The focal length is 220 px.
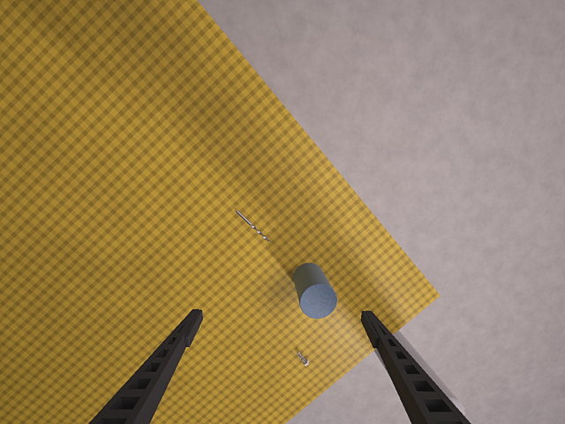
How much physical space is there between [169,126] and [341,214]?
0.287m

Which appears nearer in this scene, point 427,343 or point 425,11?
point 425,11

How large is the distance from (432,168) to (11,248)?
126.7 cm

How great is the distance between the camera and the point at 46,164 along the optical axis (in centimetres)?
31.7

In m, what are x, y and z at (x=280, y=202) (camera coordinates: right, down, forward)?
(-0.003, -0.014, 0.351)

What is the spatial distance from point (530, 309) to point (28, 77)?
6.366 ft

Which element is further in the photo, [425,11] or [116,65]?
[425,11]

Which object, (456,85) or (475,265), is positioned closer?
(456,85)

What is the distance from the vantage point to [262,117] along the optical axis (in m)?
0.328

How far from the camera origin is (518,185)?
1031mm

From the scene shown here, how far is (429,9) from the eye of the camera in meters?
0.877

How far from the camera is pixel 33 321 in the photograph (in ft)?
1.161

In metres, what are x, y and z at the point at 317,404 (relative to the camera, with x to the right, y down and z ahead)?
(0.179, 0.984, 1.153)

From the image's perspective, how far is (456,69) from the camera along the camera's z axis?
923mm

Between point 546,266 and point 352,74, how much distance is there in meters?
1.334

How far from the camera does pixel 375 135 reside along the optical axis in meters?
0.944

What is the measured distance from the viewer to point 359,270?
38.1 centimetres
